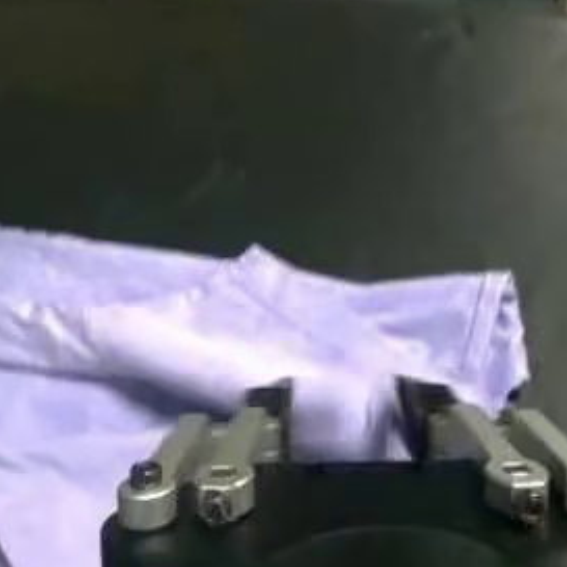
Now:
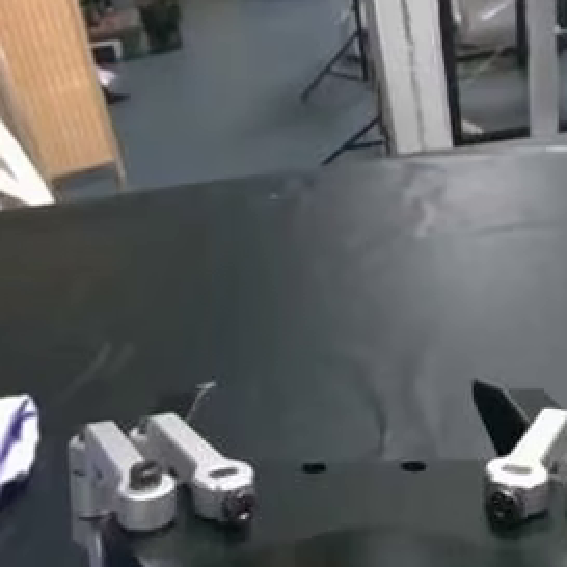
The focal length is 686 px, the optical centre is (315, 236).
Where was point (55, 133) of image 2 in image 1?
out of view
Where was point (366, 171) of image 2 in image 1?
[537, 29]
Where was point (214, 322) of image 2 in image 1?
[333, 168]
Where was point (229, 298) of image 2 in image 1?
[354, 144]
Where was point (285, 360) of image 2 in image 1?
[398, 231]
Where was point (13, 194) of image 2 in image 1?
out of view
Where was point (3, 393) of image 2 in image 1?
[114, 189]
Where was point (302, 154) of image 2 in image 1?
out of view
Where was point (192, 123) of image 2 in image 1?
out of view
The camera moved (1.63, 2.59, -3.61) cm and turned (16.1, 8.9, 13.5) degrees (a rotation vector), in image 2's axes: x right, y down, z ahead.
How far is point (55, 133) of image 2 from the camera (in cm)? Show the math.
Match in image 1: out of view, so can't triangulate
Depth by eye ≈ 272.3 cm
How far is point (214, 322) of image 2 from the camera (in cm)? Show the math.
Match in image 1: (333, 168)
Lens distortion: small
With the camera's turn undone = (333, 168) rotated by (-16.1, -8.9, -13.5) degrees = (232, 372)
Parallax in y = 372 - 322 = 50 px
Pixels from centre = 372 - 236 = 136 px
Depth = (focal length · move down - pixels from centre · move ahead) / parallax = (686 · 2.59 - 136 · (-3.61)) / 50 = (1776.74 - (-490.96)) / 50 = 2267.7 / 50 = 45.4 cm
